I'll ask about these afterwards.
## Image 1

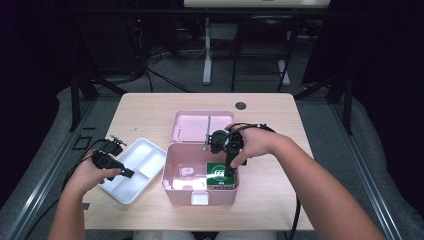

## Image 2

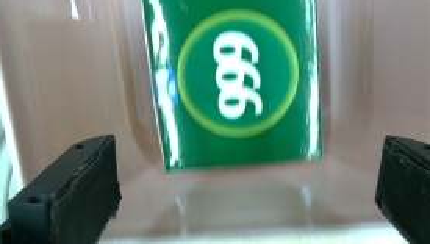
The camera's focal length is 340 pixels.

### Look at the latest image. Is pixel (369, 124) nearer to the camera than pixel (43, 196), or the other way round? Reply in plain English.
Pixel (43, 196), it seems.

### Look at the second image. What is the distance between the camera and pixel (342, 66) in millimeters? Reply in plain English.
About 226 millimetres.

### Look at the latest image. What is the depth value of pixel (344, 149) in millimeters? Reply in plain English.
237 millimetres.

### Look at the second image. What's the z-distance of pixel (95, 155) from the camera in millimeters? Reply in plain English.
Pixel (95, 155) sits about 83 millimetres away.

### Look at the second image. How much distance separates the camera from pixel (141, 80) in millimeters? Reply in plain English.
Pixel (141, 80) sits about 231 millimetres away.

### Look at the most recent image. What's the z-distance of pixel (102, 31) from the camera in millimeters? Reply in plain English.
It's roughly 221 millimetres from the lens.

